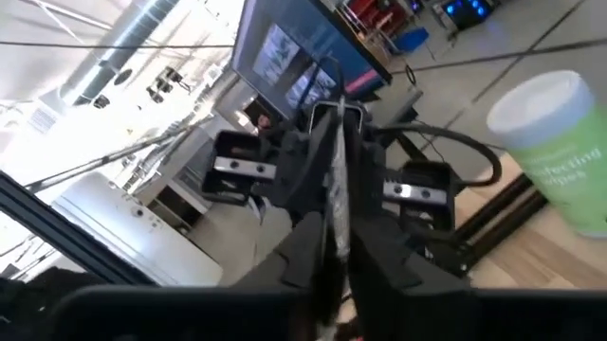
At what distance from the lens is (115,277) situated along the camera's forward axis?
0.499 metres

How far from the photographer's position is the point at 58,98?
3155 mm

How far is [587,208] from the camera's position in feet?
1.277

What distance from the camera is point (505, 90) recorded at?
250.3 centimetres

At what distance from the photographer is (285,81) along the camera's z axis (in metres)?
1.075

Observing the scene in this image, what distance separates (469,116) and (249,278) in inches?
118.07

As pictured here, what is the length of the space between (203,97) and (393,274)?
15.849ft

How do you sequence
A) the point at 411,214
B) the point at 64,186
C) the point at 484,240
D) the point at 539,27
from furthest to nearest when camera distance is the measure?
1. the point at 64,186
2. the point at 539,27
3. the point at 484,240
4. the point at 411,214

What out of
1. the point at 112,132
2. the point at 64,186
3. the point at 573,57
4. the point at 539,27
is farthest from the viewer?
the point at 112,132

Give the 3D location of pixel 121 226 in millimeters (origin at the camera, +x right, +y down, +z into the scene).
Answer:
(-2102, 643, 3546)

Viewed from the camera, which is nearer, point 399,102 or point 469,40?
point 399,102

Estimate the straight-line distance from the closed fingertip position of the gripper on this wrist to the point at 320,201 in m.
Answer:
0.097

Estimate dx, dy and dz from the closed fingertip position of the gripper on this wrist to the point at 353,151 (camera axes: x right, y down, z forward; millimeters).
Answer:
(18, -30, 65)

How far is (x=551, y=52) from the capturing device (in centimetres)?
241.2

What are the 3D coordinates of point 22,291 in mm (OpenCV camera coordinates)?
(-971, 415, 1059)

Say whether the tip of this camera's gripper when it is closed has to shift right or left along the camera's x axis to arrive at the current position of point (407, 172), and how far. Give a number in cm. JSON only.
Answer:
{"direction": "right", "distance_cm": 7.1}

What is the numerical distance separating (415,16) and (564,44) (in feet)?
11.684

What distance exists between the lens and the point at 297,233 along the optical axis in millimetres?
86

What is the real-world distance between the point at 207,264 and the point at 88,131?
2172 millimetres

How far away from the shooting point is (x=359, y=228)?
90mm

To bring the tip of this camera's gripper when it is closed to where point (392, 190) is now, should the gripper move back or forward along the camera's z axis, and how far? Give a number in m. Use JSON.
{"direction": "forward", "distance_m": 0.117}

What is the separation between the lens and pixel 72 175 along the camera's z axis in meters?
3.424

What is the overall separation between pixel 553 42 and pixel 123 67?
3.848 metres

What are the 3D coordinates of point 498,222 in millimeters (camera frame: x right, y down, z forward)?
(345, 90, 542)

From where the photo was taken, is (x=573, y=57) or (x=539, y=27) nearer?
(x=573, y=57)

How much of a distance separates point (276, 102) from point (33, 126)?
3.161m

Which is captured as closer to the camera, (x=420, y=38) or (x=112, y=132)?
(x=112, y=132)
